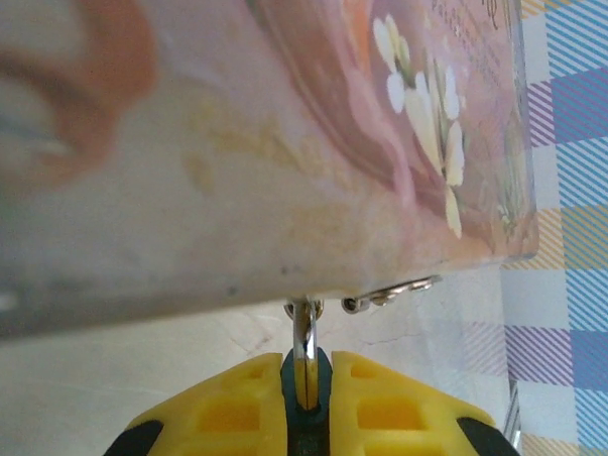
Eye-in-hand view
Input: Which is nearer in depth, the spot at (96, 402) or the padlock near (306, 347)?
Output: the padlock near (306, 347)
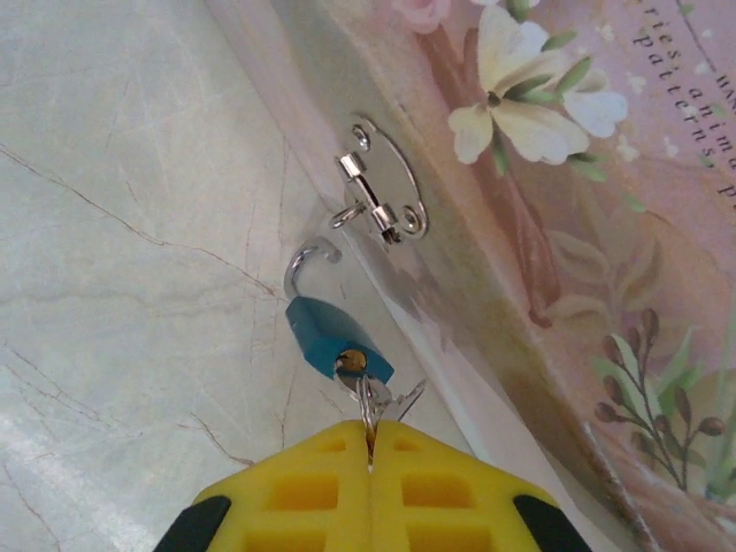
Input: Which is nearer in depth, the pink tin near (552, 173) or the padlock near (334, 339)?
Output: the pink tin
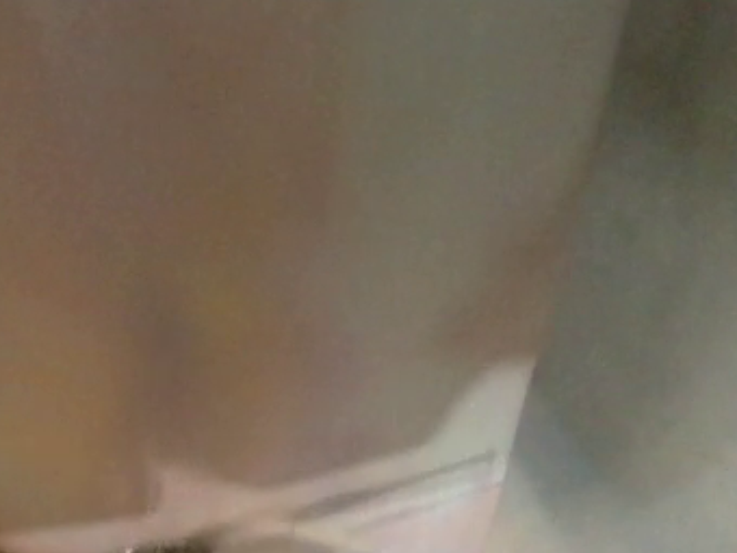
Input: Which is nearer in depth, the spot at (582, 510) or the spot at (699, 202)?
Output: the spot at (699, 202)
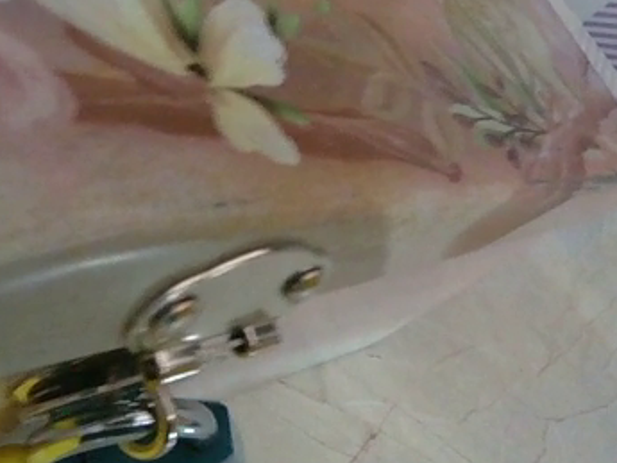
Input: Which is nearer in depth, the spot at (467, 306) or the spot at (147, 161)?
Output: the spot at (147, 161)
